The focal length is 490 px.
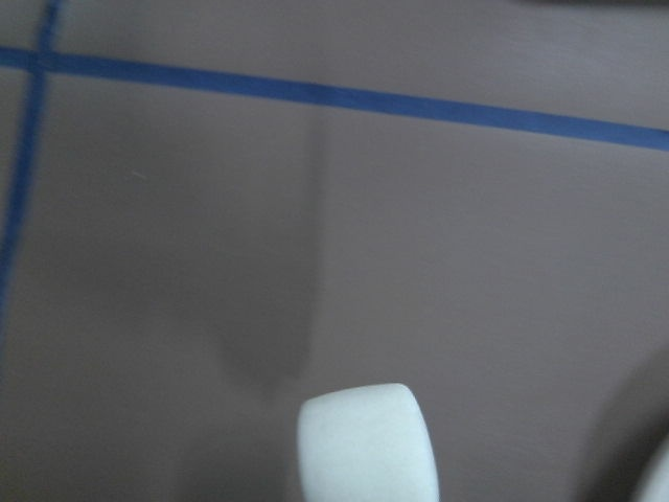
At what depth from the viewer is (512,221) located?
235mm

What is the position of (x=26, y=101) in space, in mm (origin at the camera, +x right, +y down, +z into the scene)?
(-145, -71, 227)

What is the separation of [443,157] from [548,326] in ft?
0.318

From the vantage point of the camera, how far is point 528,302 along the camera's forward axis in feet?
0.771

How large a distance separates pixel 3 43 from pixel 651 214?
0.322 meters

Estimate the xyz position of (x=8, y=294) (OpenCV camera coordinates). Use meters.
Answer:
(-0.151, 0.019, 0.225)

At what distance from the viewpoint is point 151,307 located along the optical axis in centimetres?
22.7

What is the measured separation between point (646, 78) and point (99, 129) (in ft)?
0.866

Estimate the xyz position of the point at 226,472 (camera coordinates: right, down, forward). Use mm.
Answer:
(-51, 102, 227)

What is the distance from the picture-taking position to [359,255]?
9.13 inches

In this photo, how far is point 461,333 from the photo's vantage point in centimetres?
23.3

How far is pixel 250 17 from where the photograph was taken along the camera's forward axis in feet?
0.760

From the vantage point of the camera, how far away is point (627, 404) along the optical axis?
0.770ft

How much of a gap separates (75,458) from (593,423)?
247mm

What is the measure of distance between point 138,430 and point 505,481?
17.5 cm

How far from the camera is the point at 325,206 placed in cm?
23.2

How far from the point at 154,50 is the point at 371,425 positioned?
0.196 metres

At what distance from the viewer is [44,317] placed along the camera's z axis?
0.738 ft
